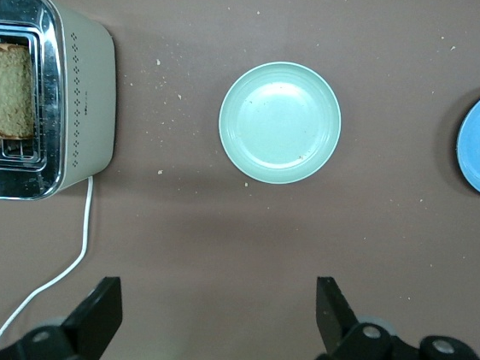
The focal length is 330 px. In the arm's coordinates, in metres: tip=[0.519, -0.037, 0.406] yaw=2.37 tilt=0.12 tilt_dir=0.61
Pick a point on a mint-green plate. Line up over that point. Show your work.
Mint-green plate: at (281, 112)
Spot straight below the gripper: (240, 147)
Error right in the image ≈ 0.070 m
Error up in the image ≈ 0.057 m
Image right, in the arm's axes = (cos(yaw), sin(yaw)) = (cos(2.37), sin(2.37)) = (-0.717, 0.697)
Image up, in the arm's axes = (-sin(yaw), cos(yaw)) = (-0.697, -0.717)
Move = error right × image right + error up × image up = 0.070 × (-0.717, 0.697) + 0.057 × (-0.697, -0.717) = (-0.090, 0.008) m
Goal = tip + move = (0.519, -0.037) + (-0.090, 0.008) = (0.429, -0.029) m
Length of the move = √((-0.090)² + 0.008²) = 0.090 m
Lined up before the move (within 0.02 m)? 0.090 ≥ 0.02, so no
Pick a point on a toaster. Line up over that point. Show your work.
Toaster: at (72, 50)
Spot straight below the gripper: (240, 147)
Error right in the image ≈ -0.197 m
Error up in the image ≈ 0.146 m
Image right, in the arm's axes = (cos(yaw), sin(yaw)) = (cos(2.37), sin(2.37)) = (-0.717, 0.697)
Image up, in the arm's axes = (-sin(yaw), cos(yaw)) = (-0.697, -0.717)
Move = error right × image right + error up × image up = -0.197 × (-0.717, 0.697) + 0.146 × (-0.697, -0.717) = (0.039, -0.242) m
Goal = tip + move = (0.519, -0.037) + (0.039, -0.242) = (0.558, -0.279) m
Length of the move = √(0.039² + (-0.242)²) = 0.245 m
Lined up before the move (within 0.02 m)? 0.245 ≥ 0.02, so no
